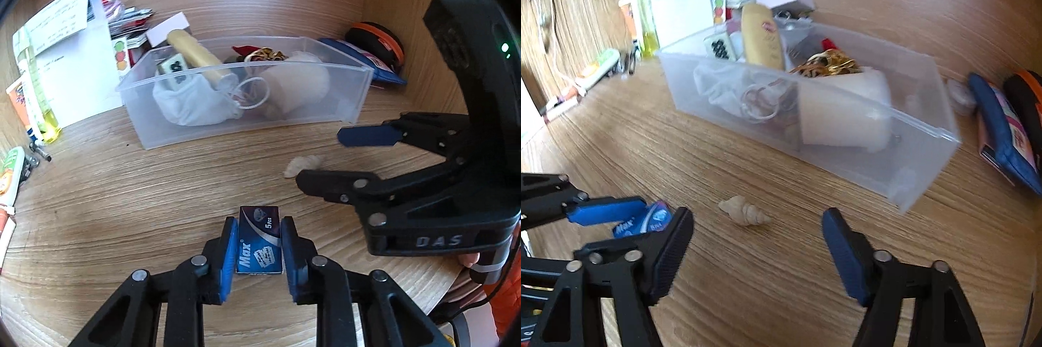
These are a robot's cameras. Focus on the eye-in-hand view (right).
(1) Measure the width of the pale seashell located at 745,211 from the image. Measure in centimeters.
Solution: 1.7 cm
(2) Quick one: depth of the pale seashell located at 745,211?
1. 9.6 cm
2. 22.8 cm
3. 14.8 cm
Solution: 3
